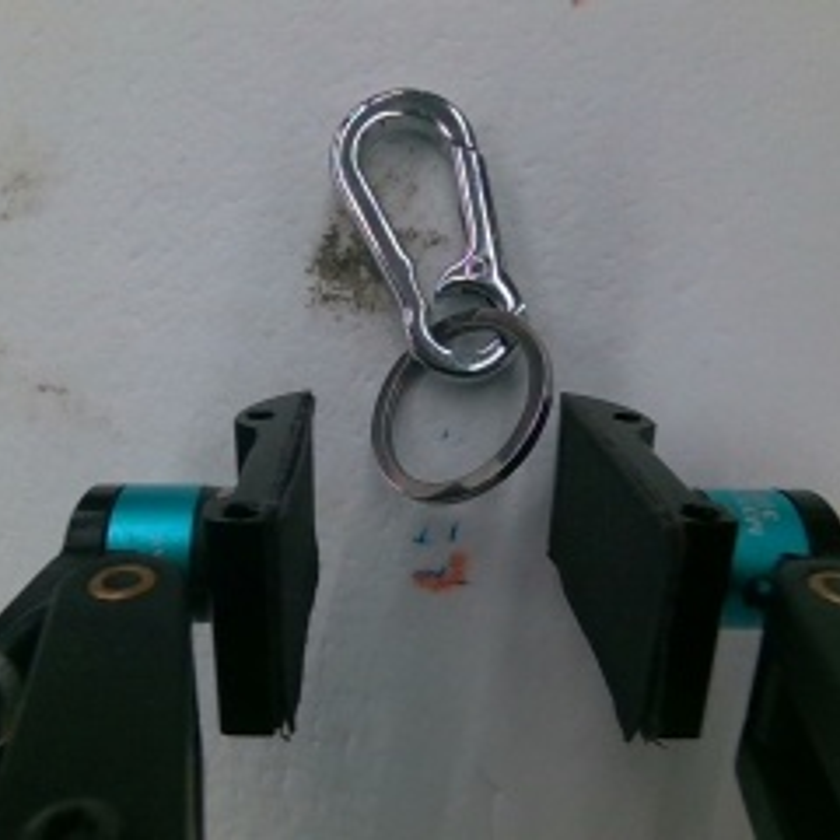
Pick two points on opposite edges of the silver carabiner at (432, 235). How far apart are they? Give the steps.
Real size ≈ 2.0 cm
Endpoints: (375, 257), (493, 212)
Size in pixels = sqrt((493 - 375)^2 + (257 - 212)^2) = 126 px
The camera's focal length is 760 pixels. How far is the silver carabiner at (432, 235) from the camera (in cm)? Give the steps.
Distance = focal length * real size / size in pixels = 760 * 2.0 / 126 = 12.1 cm
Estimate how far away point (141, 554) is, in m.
0.077
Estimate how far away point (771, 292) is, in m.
0.109
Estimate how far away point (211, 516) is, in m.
0.073
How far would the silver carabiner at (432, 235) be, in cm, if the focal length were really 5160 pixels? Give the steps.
Distance = focal length * real size / size in pixels = 5160 * 2.0 / 126 = 81.9 cm
